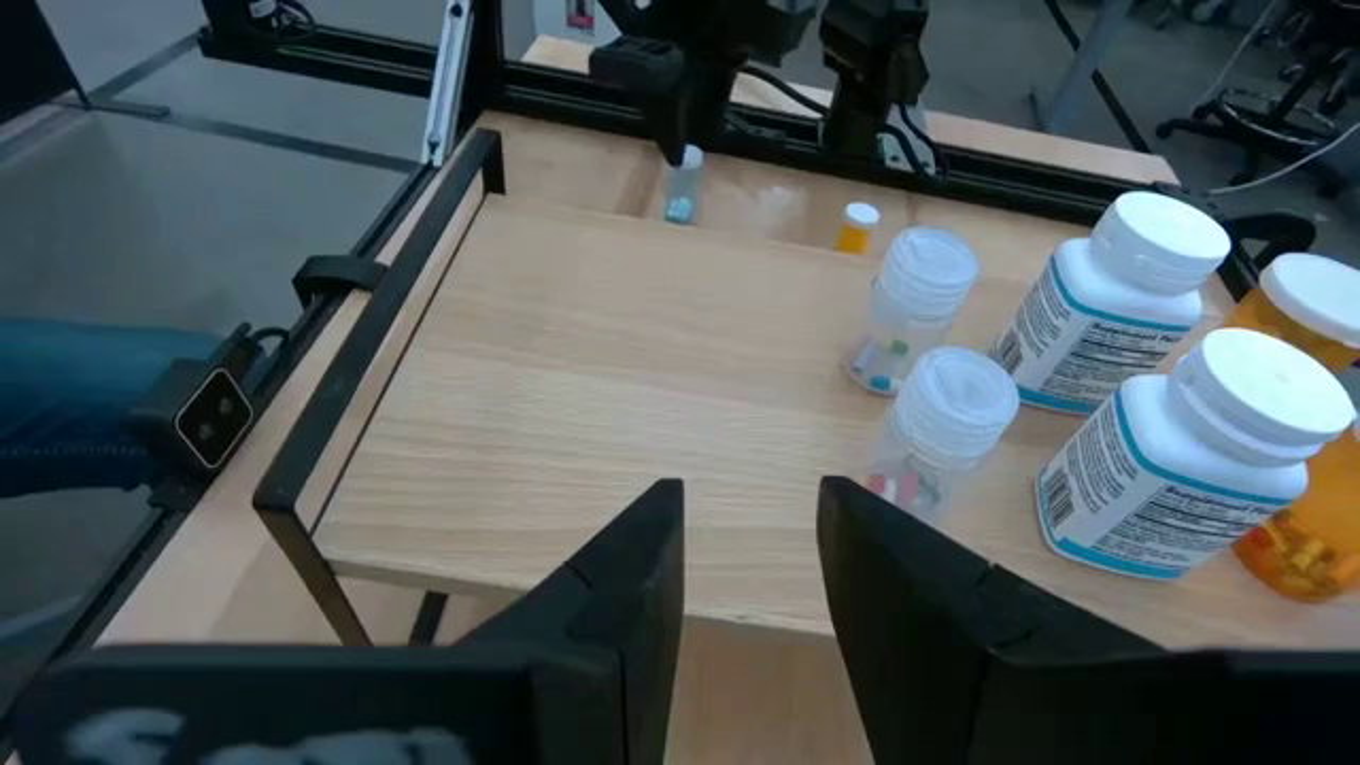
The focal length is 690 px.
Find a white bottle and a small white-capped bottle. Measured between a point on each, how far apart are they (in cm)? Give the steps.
White bottle: pixel (1178, 468), depth ≈ 19.3 cm
Small white-capped bottle: pixel (927, 275), depth ≈ 23.7 cm
Difference in the image plane ≈ 8.3 cm
Depth difference = 23.7 − 19.3 = 4.4 cm
Straight-line distance = √(difference in the image plane² + depth difference²) = √(8.3² + 4.4²) = 9.4 cm
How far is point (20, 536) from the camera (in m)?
1.096
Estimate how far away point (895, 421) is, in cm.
21.5
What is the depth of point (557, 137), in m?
0.646
